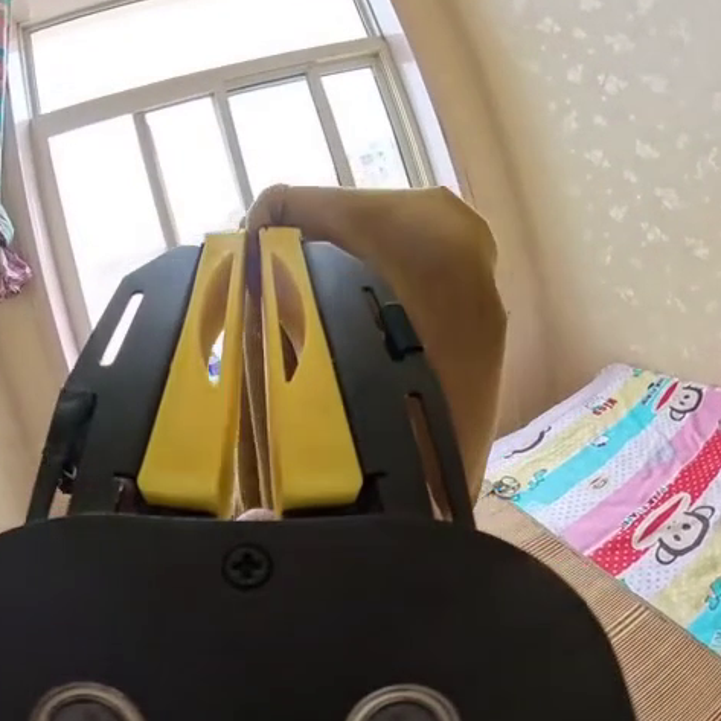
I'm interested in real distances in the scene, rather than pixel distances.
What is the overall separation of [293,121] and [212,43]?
0.59 m

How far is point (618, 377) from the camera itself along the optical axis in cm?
171.6

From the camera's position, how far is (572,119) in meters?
1.45

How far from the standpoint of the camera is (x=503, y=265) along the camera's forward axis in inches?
80.51

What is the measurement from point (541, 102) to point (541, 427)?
129.5 cm

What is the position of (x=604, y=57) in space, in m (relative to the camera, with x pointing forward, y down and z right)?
(1.162, -0.951, 0.942)

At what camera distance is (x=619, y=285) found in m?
1.63

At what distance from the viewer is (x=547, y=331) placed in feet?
7.19

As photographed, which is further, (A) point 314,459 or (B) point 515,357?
(B) point 515,357

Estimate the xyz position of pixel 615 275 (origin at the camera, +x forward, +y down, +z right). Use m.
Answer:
(1.628, -0.276, 1.059)

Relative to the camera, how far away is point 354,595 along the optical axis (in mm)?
53

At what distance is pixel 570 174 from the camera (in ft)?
5.27

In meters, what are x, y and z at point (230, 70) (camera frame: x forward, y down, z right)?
(1.660, -1.378, -0.578)

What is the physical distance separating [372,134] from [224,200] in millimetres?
854

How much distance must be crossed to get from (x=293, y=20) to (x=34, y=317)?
6.507 ft

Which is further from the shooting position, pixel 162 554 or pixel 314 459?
pixel 314 459

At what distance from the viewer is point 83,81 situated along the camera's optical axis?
146.4 centimetres

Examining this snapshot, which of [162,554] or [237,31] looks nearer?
[162,554]

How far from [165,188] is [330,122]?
34.81 inches

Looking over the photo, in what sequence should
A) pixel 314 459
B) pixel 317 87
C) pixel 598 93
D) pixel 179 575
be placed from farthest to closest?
pixel 317 87
pixel 598 93
pixel 314 459
pixel 179 575

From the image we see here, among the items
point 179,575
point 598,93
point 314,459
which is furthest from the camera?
point 598,93

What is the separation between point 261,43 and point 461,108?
1.07 meters

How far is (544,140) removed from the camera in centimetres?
164.6
